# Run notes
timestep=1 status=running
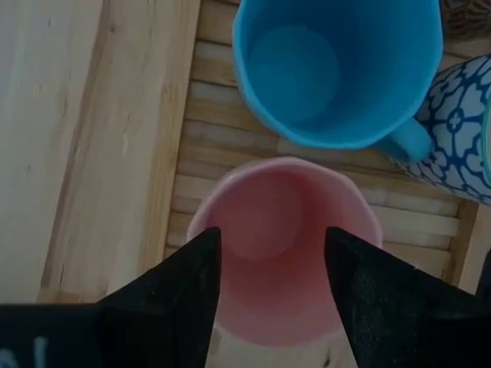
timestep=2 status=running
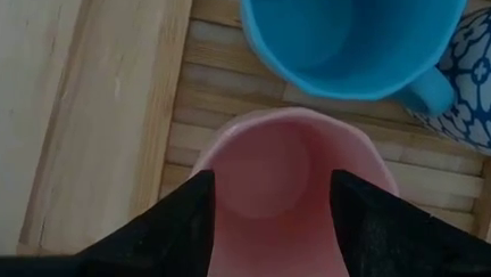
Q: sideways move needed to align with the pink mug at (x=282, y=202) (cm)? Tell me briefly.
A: 1.2cm right.
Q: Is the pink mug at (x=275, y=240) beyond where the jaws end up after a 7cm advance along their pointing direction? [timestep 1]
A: Yep.
